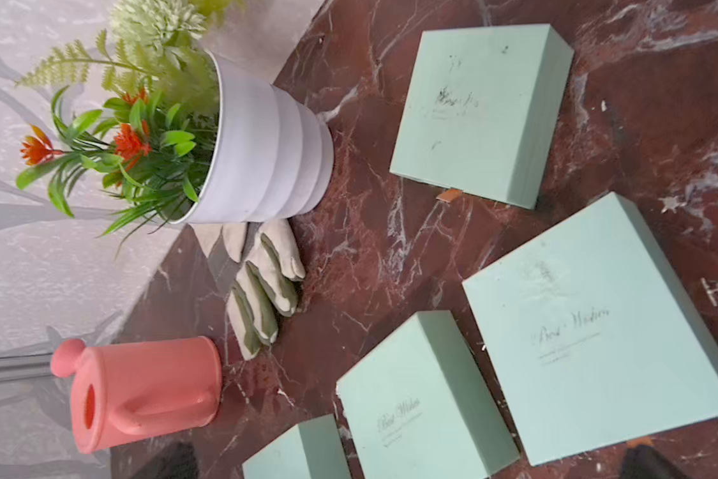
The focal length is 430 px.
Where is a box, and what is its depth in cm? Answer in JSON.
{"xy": [487, 84], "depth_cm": 25.0}
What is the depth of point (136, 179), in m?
0.292
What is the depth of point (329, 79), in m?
0.411
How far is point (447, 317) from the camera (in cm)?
28.5
